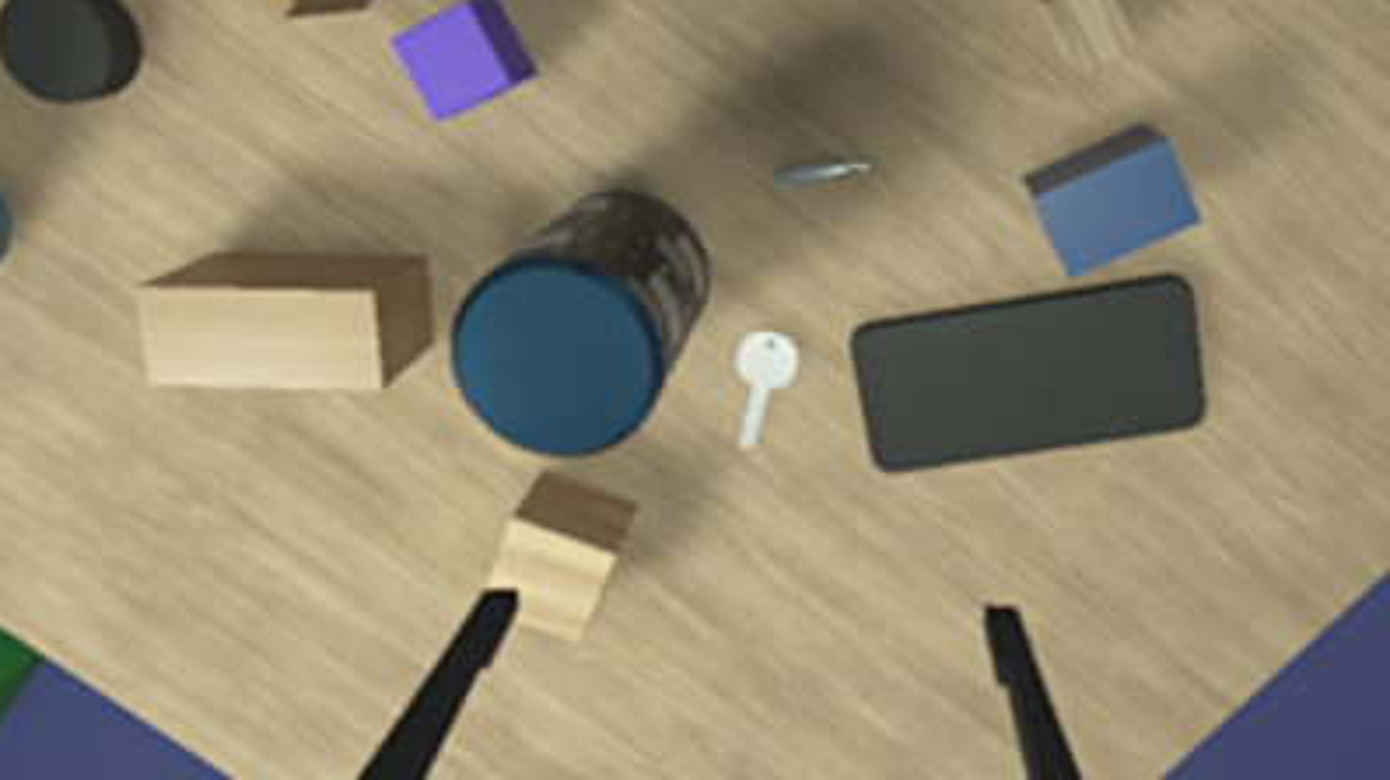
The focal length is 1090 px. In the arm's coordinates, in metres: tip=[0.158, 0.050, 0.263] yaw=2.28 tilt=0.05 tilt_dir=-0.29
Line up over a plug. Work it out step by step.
Plug: at (814, 173)
Going straight down, the gripper lands at: (828, 215)
Gap right in the picture ≈ -0.006 m
Gap up in the picture ≈ 0.021 m
Picture right, in the arm's axes = (cos(yaw), sin(yaw)) = (cos(2.28), sin(2.28)) = (-0.651, 0.759)
Picture up, in the arm's axes = (-sin(yaw), cos(yaw)) = (-0.759, -0.651)
Move = gap right · picture right + gap up · picture up = -0.006 · (-0.651, 0.759) + 0.021 · (-0.759, -0.651) = (-0.012, -0.018) m
Target = tip + move = (0.158, 0.050) + (-0.012, -0.018) = (0.146, 0.032) m
Length of the move = √((-0.012)² + (-0.018)²) = 0.022 m
Lined up before the move (within 0.02 m)? 0.022 ≥ 0.02, so no
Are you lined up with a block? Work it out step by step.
Block: at (1111, 197)
Going straight down, the gripper lands at: (828, 215)
Gap right in the picture ≈ 0.108 m
Gap up in the picture ≈ 0.022 m
Picture right, in the arm's axes = (cos(yaw), sin(yaw)) = (cos(2.28), sin(2.28)) = (-0.651, 0.759)
Picture up, in the arm's axes = (-sin(yaw), cos(yaw)) = (-0.759, -0.651)
Move = gap right · picture right + gap up · picture up = 0.108 · (-0.651, 0.759) + 0.022 · (-0.759, -0.651) = (-0.087, 0.068) m
Target = tip + move = (0.158, 0.050) + (-0.087, 0.068) = (0.071, 0.118) m
Length of the move = √((-0.087)² + 0.068²) = 0.110 m
Lined up (within 0.02 m)? 0.110 ≥ 0.02, so no
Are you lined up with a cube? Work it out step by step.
Cube: at (463, 57)
Going straight down, the gripper lands at: (828, 215)
Gap right in the picture ≈ -0.140 m
Gap up in the picture ≈ 0.065 m
Picture right, in the arm's axes = (cos(yaw), sin(yaw)) = (cos(2.28), sin(2.28)) = (-0.651, 0.759)
Picture up, in the arm's axes = (-sin(yaw), cos(yaw)) = (-0.759, -0.651)
Move = gap right · picture right + gap up · picture up = -0.140 · (-0.651, 0.759) + 0.065 · (-0.759, -0.651) = (0.042, -0.149) m
Target = tip + move = (0.158, 0.050) + (0.042, -0.149) = (0.200, -0.099) m
Length of the move = √(0.042² + (-0.149)²) = 0.155 m
Lined up (within 0.02 m)? 0.155 ≥ 0.02, so no
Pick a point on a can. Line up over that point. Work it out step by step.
Can: at (582, 327)
Going straight down, the gripper lands at: (828, 215)
Gap right in the picture ≈ -0.076 m
Gap up in the picture ≈ -0.015 m
Picture right, in the arm's axes = (cos(yaw), sin(yaw)) = (cos(2.28), sin(2.28)) = (-0.651, 0.759)
Picture up, in the arm's axes = (-sin(yaw), cos(yaw)) = (-0.759, -0.651)
Move = gap right · picture right + gap up · picture up = -0.076 · (-0.651, 0.759) + (-0.015) · (-0.759, -0.651) = (0.061, -0.048) m
Target = tip + move = (0.158, 0.050) + (0.061, -0.048) = (0.219, 0.002) m
Length of the move = √(0.061² + (-0.048)²) = 0.078 m
Lined up before the move (within 0.02 m)? 0.078 ≥ 0.02, so no
